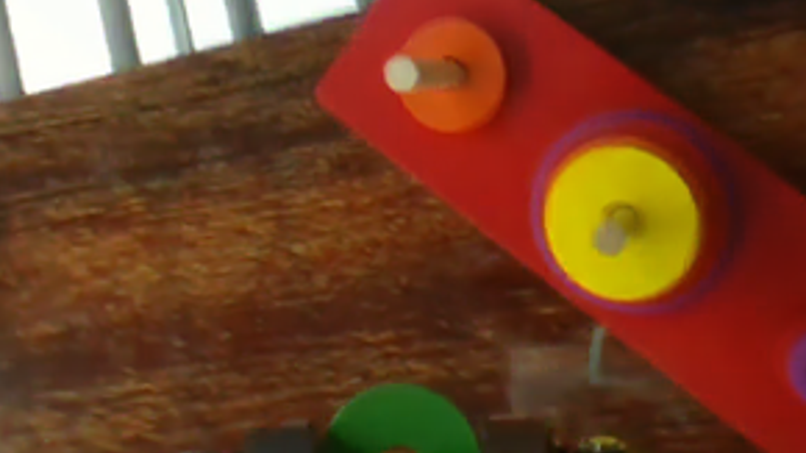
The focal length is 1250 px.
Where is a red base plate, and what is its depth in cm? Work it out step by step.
Position in the image: (804, 282)
Edges: (584, 310), (716, 134)
Size in pixels = sqrt((716 - 584)^2 + (310 - 134)^2) = 220 px
True size ≈ 5.8 cm
Depth = focal length * true size / size in pixels = 1250 * 5.8 / 220 = 33.0 cm
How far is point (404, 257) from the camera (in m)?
0.35
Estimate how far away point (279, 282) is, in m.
0.36
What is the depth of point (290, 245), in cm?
36.1
